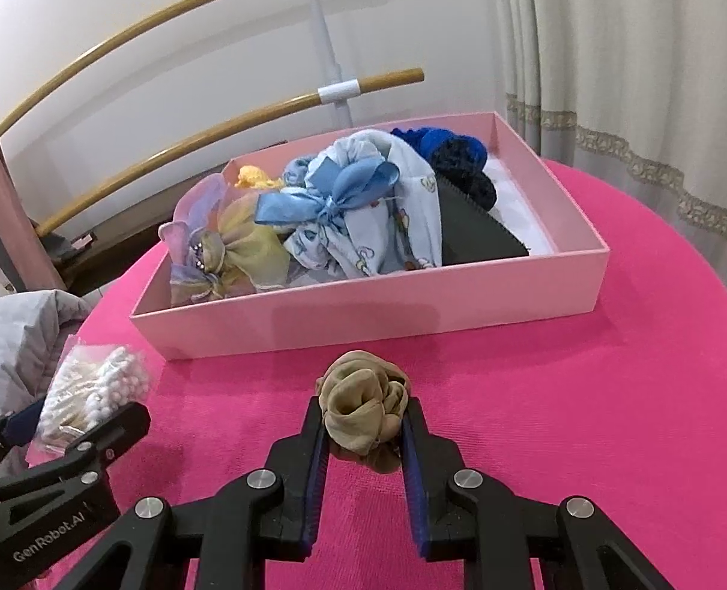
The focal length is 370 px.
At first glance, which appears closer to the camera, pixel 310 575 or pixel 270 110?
pixel 310 575

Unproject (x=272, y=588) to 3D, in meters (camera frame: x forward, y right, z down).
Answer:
(0.120, -0.040, 0.127)

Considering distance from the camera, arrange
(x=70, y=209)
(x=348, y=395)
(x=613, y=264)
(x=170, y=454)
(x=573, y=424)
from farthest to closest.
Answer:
(x=70, y=209) → (x=613, y=264) → (x=170, y=454) → (x=573, y=424) → (x=348, y=395)

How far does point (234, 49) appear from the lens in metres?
1.070

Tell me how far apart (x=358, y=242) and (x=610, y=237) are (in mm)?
195

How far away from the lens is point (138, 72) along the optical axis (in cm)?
100.9

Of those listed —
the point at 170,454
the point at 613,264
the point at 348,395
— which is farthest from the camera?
the point at 613,264

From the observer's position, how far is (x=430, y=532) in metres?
0.061

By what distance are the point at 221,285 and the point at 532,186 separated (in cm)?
24.1

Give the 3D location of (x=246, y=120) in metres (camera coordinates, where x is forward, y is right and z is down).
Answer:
(1.029, -0.362, -0.551)

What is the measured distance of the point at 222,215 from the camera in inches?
9.68

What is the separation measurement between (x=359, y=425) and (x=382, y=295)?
9.3cm

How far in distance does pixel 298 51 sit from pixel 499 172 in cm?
118.4

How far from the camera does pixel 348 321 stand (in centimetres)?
19.5

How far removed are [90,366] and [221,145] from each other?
139.5 centimetres

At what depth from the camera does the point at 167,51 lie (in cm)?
99.6

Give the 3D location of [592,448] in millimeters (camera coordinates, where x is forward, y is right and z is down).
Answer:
(136, 105, 69)

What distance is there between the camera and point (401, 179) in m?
0.186

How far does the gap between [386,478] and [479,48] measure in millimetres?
1618

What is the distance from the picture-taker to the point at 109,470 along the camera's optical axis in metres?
0.172

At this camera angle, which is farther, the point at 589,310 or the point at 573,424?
the point at 589,310

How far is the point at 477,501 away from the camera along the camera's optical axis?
0.065 m

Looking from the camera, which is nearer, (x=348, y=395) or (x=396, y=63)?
(x=348, y=395)
